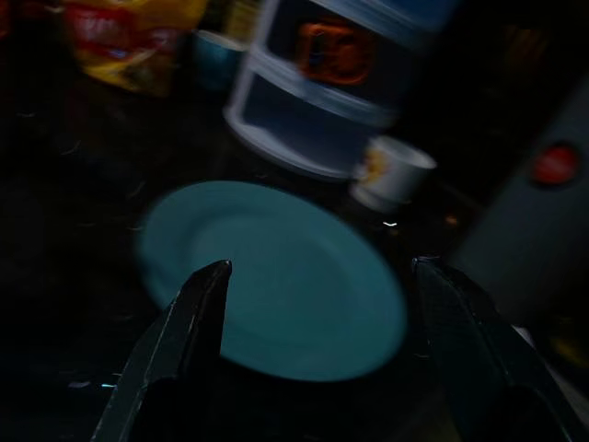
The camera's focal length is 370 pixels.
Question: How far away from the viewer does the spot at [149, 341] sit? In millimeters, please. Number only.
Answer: 73

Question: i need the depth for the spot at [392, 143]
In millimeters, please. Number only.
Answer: 519

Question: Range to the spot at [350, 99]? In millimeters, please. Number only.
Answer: 462

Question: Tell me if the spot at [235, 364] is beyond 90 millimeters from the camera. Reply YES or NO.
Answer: YES

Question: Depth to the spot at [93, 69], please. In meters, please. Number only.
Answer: 0.492

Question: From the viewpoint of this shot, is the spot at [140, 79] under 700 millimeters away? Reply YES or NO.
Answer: YES

